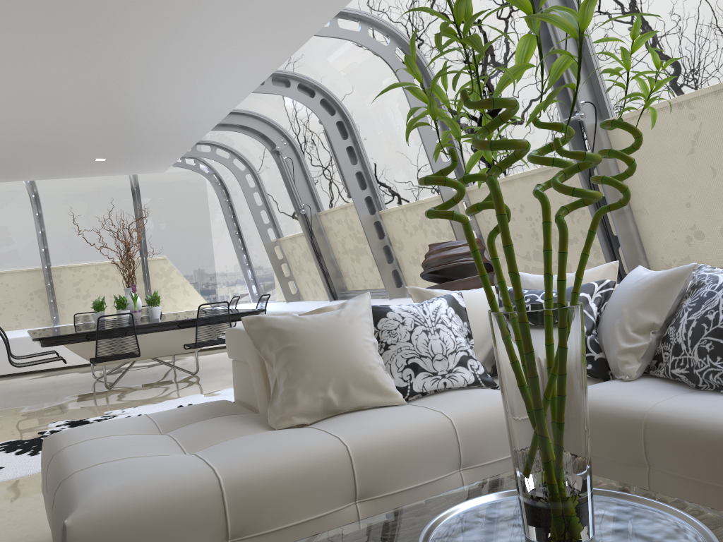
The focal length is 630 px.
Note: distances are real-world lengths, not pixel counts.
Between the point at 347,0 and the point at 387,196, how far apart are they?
114 inches

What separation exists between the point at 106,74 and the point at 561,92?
3.58 meters

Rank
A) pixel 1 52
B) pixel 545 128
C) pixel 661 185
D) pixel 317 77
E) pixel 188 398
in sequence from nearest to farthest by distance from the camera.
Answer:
pixel 545 128
pixel 661 185
pixel 1 52
pixel 188 398
pixel 317 77

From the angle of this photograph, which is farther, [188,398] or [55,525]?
[188,398]

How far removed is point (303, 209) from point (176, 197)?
3589 mm

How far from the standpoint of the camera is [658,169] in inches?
161

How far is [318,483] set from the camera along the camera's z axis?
2099 mm

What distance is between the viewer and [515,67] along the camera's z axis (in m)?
1.49

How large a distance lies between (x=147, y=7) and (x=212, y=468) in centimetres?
319

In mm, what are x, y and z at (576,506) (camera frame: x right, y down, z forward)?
(444, 486, 1293)

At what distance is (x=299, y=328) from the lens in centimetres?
268

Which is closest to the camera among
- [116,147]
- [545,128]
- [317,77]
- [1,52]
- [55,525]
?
[545,128]

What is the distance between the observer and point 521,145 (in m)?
1.24

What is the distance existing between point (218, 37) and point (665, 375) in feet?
12.3

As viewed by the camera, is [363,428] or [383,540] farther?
[363,428]

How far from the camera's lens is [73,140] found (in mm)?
7068

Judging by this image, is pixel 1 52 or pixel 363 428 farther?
pixel 1 52

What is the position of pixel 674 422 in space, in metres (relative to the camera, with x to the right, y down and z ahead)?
(1.07, 0.52, 2.13)

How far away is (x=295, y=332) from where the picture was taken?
267cm

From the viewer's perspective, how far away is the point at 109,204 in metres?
10.5

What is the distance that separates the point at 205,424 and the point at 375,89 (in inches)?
177

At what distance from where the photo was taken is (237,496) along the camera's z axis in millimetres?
1971

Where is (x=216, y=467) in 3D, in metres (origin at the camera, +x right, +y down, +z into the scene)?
(-0.47, 0.64, 2.04)
